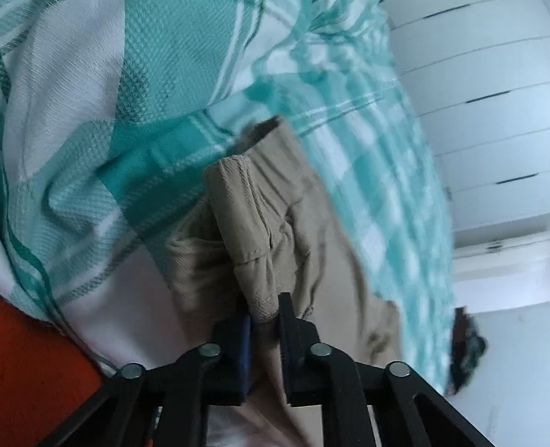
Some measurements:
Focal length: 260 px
What's the difference between how far pixel <455, 368> is and how far pixel <351, 68> is from the camera in centimetres? No need to be exact.
108
Report the depth value at pixel <227, 77>. Give it in centimetres. No need to be exact.
14
Work out how far pixel <383, 272> is from the camera's viewpoint. Give it in centimetres. No need to be exact.
41
how far away is pixel <320, 123> from the camera in this shot
Give it in centimetres. No need to be exact.
34
Depth check: is pixel <209, 142> in front of pixel <346, 145> from the camera's point of view?
Yes
I'd like to know the distance between pixel <383, 272> and pixel <351, 68>. Give it in centimetres. No need to be exact.
45
How far is pixel <209, 142> from pixel <346, 145> in centimetres? No need to be exact.
29
How far is pixel <455, 368> located from pixel <320, 123> in centimetres? No need to be exact.
242
